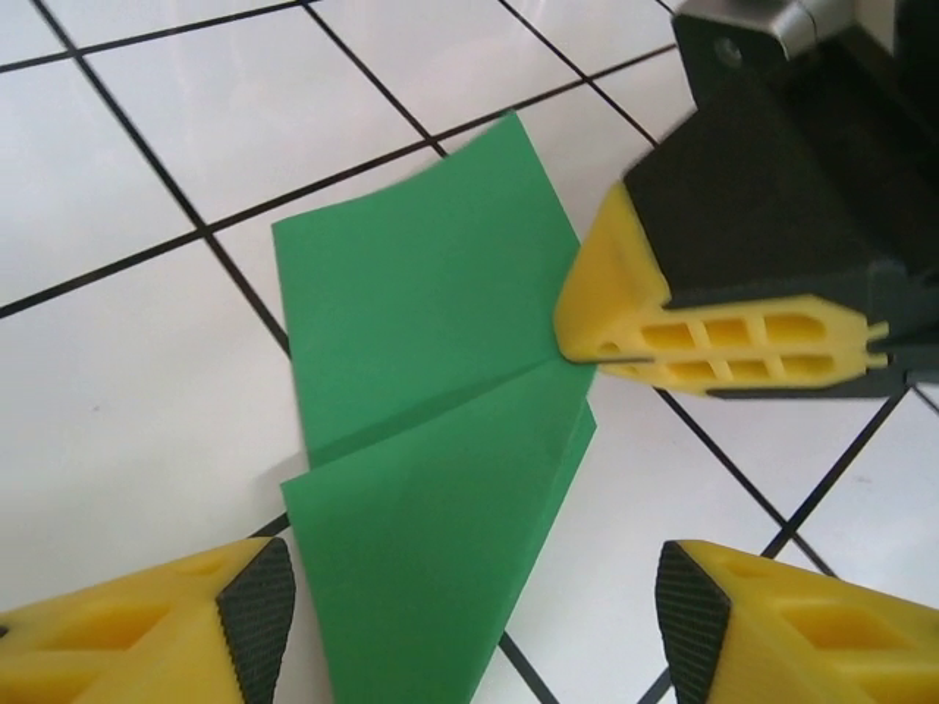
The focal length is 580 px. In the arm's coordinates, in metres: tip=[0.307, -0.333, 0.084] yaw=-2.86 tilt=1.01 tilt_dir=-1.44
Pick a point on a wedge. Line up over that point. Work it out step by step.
Wedge: at (426, 440)
Spot straight below the gripper: (407, 617)
Gap right in the image ≈ 0.002 m
Gap up in the image ≈ 0.051 m
Image right, in the arm's axes = (cos(yaw), sin(yaw)) = (cos(-2.86), sin(-2.86)) = (-0.961, -0.278)
Image up, in the arm's axes = (-sin(yaw), cos(yaw)) = (0.278, -0.961)
Move = gap right × image right + gap up × image up = 0.002 × (-0.961, -0.278) + 0.051 × (0.278, -0.961) = (0.012, -0.050) m
New position = tip + move = (0.307, -0.333) + (0.012, -0.050) = (0.319, -0.383) m
Distance to move = √(0.012² + (-0.050)²) = 0.051 m
Lined up to begin with (within 0.02 m)? 0.051 ≥ 0.02, so no
